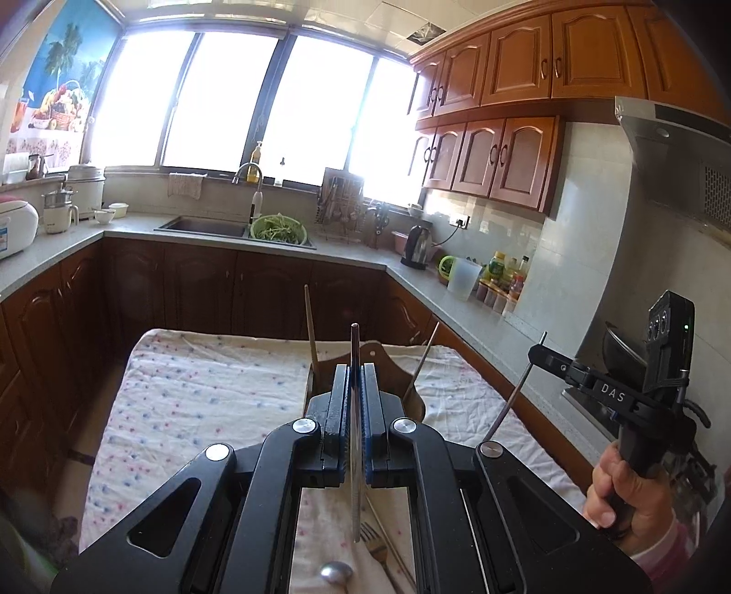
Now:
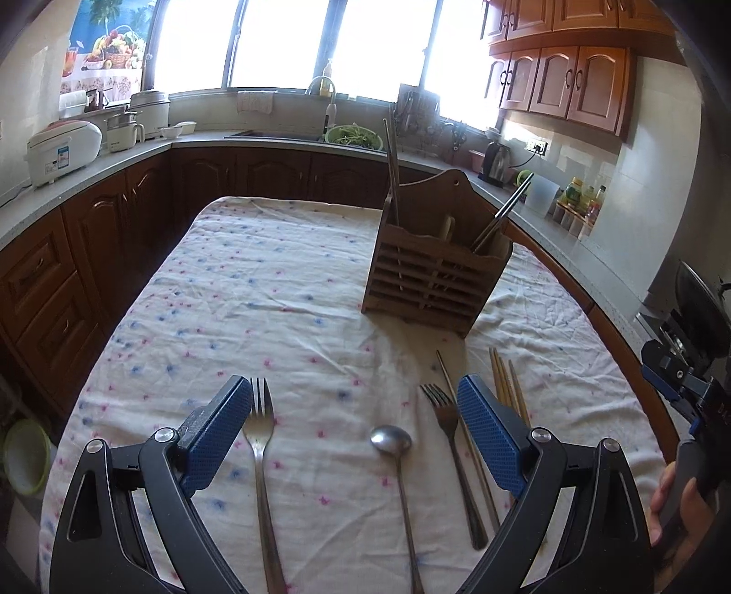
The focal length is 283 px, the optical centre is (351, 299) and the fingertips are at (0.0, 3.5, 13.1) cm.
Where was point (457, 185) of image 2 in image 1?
[373, 354]
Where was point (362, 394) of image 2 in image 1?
[307, 542]
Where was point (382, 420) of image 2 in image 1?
[327, 558]
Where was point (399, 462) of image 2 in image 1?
[346, 587]
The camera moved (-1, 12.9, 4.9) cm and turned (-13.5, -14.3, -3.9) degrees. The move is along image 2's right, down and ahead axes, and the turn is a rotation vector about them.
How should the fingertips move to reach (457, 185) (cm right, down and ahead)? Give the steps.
In image 1: (373, 354)
Lens distortion: too large to triangulate
Estimated depth ≈ 29.8 cm
Right of the camera ≈ 12.5 cm
Down from the camera ≈ -13.5 cm
From the fingertips = (right, down, depth) - fingertips = (12.5, -13.5, 29.8) - (0.0, 3.5, 13.1) = (12.5, -17.0, 16.7) cm
Between the fingers? no
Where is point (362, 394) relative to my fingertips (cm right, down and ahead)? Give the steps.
In image 1: (307, 542)
Lens distortion: too large to triangulate
Estimated depth ≈ 25.2 cm
Right of the camera ≈ 1.0 cm
Down from the camera ≈ 8.8 cm
From the fingertips = (right, down, depth) - fingertips = (1.0, 8.8, 25.2) - (0.0, 3.5, 13.1) = (1.0, 5.3, 12.1) cm
Between the fingers? no
